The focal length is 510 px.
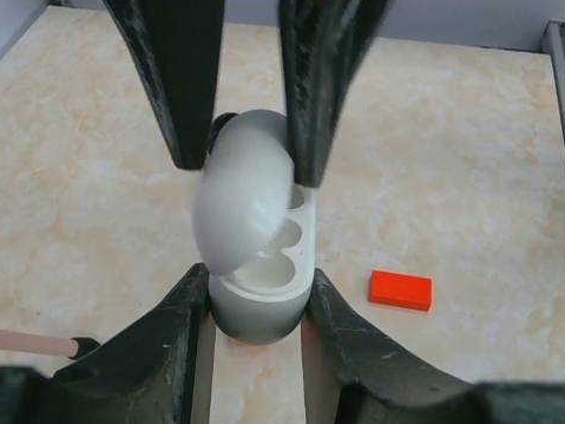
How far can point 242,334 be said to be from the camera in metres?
0.12

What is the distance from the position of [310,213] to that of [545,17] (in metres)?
0.70

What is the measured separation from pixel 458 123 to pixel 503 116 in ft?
0.17

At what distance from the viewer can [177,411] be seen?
0.08 metres

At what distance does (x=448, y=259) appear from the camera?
468 mm

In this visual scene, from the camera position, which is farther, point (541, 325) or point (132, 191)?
point (132, 191)

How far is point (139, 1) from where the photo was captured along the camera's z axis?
0.356 feet

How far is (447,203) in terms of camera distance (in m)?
0.51

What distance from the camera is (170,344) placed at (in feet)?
0.28

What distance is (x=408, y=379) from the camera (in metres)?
0.07

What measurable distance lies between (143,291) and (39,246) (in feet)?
0.40

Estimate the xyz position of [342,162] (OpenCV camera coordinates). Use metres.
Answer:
(0.062, -0.052, 0.543)

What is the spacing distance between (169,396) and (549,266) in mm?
465

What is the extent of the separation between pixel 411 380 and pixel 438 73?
2.026 ft

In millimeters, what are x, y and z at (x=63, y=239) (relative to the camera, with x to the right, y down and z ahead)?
(-215, 26, 485)

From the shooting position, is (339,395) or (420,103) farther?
(420,103)

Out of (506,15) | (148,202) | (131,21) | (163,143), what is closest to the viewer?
(131,21)

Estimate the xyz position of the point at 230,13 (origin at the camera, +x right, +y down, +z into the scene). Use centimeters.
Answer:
(-7.9, -29.6, 75.8)

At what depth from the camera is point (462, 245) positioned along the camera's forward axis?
47.7cm

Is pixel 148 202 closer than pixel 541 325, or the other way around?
pixel 541 325

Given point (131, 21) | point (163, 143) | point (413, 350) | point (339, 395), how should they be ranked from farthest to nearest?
point (163, 143), point (413, 350), point (131, 21), point (339, 395)

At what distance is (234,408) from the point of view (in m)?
0.39

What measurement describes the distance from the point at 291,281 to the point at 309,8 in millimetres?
57
